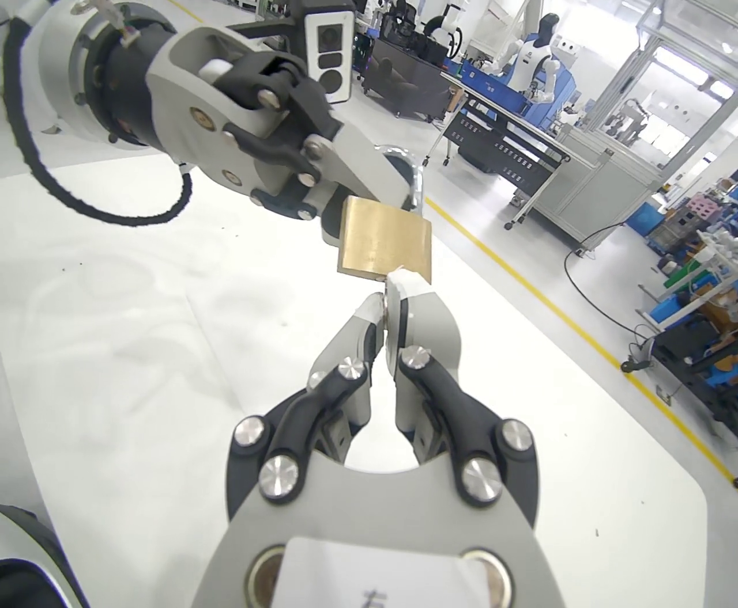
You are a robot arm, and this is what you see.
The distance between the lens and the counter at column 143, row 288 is 11.2 in.
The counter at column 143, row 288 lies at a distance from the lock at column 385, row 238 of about 11.9 in.
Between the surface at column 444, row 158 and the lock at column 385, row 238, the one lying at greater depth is the surface at column 444, row 158.
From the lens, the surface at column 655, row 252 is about 153.8 in away.
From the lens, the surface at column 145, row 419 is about 8.6 in away.
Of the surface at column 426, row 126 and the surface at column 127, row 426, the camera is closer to the surface at column 127, row 426.
